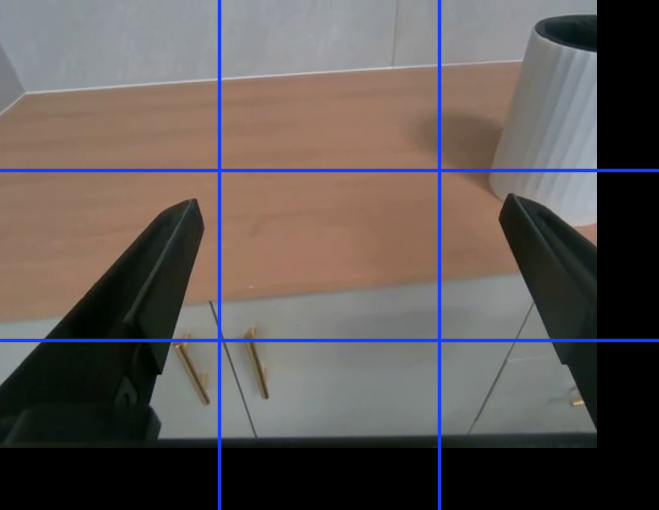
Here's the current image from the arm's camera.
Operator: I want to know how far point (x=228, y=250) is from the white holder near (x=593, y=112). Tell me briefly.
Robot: Somewhere around 39.4 cm.
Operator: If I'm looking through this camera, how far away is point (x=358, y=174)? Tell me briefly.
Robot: 55.7 cm or so.
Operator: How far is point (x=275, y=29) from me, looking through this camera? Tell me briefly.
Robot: Looks like 81.4 cm.
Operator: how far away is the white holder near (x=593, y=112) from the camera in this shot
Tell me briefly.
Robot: Maybe 37.0 cm.
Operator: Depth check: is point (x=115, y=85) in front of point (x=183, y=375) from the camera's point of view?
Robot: Nope
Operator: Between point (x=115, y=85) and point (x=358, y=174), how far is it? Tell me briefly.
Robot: Somewhere around 60.4 cm.
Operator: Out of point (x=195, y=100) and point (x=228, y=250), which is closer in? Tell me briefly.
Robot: Pretty sure it's point (x=228, y=250).
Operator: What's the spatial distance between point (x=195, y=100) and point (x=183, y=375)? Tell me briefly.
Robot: ~51.3 cm
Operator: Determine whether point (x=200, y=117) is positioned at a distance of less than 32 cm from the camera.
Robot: Nope
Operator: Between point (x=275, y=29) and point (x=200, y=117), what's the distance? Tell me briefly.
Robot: About 25.2 cm apart.
